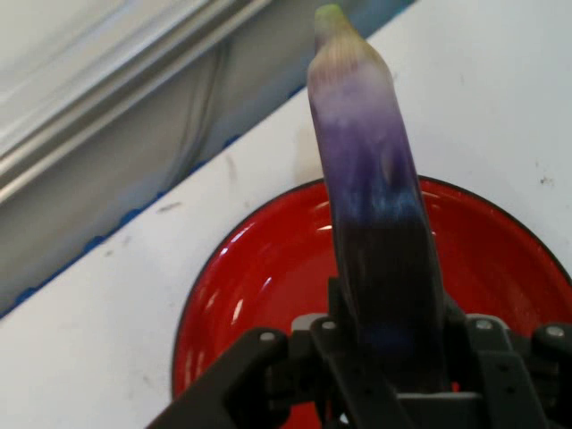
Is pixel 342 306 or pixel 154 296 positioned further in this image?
pixel 154 296

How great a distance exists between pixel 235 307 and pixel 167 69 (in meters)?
0.22

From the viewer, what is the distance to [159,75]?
1.503 feet

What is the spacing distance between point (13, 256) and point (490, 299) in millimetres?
401

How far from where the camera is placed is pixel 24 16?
0.45 m

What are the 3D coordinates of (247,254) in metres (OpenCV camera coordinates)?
(-0.026, 0.026, 0.350)

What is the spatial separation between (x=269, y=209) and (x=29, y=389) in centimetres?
20.9

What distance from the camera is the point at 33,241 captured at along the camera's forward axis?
501 mm

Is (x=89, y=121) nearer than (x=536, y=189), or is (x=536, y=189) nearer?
(x=536, y=189)

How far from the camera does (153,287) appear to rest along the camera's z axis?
378 millimetres

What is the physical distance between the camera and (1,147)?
42.6cm

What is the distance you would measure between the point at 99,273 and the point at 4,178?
12.0cm

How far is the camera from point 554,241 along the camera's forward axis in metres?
0.34

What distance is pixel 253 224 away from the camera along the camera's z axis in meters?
0.34

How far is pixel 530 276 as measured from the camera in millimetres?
316

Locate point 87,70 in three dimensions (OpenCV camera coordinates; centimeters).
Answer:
(-15.9, -11.5, 43.6)

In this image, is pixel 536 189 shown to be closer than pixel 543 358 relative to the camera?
No

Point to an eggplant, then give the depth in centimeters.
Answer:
(371, 197), 14.5 centimeters
